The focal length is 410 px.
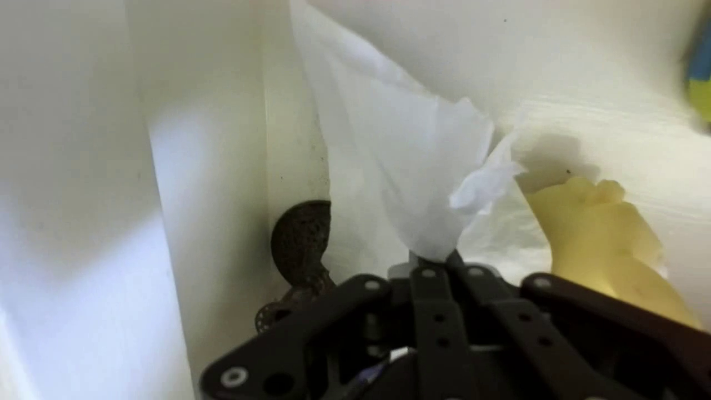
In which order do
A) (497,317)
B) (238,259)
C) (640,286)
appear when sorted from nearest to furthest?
(497,317) → (640,286) → (238,259)

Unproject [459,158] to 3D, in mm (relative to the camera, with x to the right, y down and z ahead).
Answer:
(36, -16, 144)

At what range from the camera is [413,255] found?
150 millimetres

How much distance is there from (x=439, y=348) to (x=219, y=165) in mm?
195

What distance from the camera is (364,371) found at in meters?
0.118

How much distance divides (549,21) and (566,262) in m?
0.135

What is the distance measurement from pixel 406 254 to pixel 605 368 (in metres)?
0.070

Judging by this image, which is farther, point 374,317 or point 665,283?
point 665,283

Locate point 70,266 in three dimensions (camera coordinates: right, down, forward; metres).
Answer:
(-0.089, 0.020, 0.126)

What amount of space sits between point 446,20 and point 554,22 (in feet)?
0.194

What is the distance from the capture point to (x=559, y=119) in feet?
0.822

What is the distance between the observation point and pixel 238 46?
245mm

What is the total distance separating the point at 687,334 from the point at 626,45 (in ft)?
0.618

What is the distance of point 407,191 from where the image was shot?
146 mm

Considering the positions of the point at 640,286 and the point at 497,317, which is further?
the point at 640,286

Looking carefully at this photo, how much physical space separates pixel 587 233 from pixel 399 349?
4.87 inches

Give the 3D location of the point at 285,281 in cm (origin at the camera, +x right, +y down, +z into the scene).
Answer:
(-6.3, 6.9, 35.5)

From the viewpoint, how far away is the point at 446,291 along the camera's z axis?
11.9cm

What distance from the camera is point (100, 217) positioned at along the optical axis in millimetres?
134

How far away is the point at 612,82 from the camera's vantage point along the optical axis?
235mm

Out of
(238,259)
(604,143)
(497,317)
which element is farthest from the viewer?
(238,259)

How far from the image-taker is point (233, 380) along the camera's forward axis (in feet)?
0.278

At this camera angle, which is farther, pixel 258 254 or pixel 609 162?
pixel 258 254
